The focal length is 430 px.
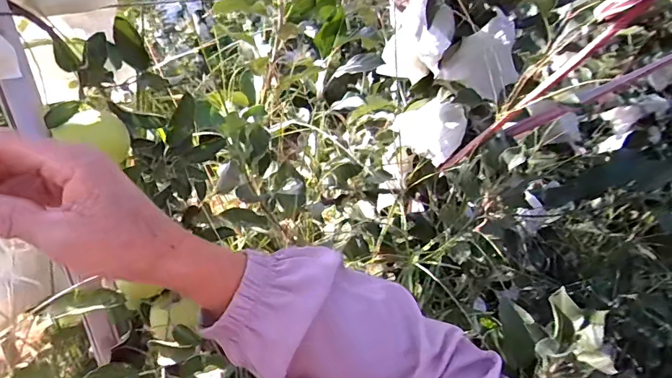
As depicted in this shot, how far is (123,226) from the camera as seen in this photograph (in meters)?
0.25

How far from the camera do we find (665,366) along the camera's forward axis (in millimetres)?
968

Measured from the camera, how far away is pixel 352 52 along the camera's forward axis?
67.5 centimetres

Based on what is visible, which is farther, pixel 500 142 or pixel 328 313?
pixel 500 142

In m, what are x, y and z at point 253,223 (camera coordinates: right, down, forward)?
(-0.108, 0.045, 0.563)

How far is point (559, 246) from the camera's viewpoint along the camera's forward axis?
1.24 metres

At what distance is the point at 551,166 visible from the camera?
4.161ft

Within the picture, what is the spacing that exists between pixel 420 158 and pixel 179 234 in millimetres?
544

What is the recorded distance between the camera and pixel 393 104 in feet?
3.60

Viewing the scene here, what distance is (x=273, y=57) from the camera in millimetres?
626

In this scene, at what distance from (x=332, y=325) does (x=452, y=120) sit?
482mm

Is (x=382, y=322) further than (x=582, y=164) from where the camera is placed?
No

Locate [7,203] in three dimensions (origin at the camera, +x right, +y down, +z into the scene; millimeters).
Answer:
(-181, 8, 237)

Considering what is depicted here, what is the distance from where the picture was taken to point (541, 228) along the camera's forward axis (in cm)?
120.2

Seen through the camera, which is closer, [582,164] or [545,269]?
[545,269]

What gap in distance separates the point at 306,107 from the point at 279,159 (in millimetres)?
210

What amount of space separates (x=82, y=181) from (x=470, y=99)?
1.706 ft

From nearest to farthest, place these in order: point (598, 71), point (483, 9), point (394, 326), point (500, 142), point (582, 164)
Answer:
point (394, 326) → point (500, 142) → point (483, 9) → point (598, 71) → point (582, 164)

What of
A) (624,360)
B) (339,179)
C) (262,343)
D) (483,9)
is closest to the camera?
(262,343)

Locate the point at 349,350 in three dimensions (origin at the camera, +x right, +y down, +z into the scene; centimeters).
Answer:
(1.0, 12.4, 33.1)

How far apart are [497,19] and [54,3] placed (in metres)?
0.57

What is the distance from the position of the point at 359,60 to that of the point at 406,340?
477mm

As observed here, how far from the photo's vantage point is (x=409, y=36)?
776 millimetres
